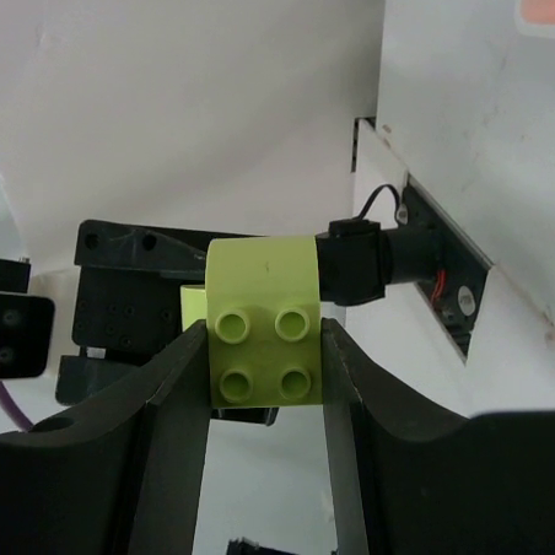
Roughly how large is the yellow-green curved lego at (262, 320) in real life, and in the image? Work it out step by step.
Physical size ~ 4.8 cm
Opposite edges: (260, 239), (266, 407)
Size in pixels = sqrt((266 - 260)**2 + (407 - 239)**2) = 168 px
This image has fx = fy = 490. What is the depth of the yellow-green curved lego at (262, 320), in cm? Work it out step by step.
Depth = focal length * physical size / size in pixels = 490 * 4.8 / 168 = 14.0 cm
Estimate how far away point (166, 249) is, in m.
0.208
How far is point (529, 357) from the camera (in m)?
0.394
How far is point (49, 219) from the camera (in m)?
0.758
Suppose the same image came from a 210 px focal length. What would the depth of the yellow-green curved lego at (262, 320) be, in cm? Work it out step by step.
Depth = focal length * physical size / size in pixels = 210 * 4.8 / 168 = 6.0 cm
